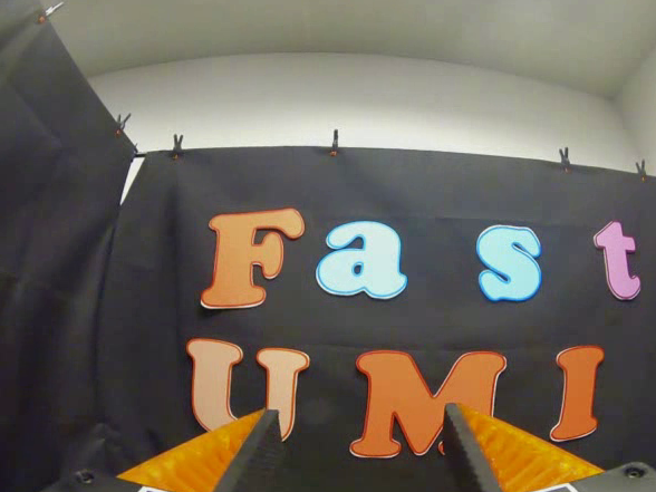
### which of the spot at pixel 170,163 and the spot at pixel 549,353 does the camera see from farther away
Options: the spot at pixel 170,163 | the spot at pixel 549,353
the spot at pixel 170,163

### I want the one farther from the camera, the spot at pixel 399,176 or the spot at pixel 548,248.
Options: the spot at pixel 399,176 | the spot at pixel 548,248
the spot at pixel 399,176

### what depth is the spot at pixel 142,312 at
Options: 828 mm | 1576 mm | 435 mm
828 mm

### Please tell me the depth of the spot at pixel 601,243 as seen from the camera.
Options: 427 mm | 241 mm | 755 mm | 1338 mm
755 mm

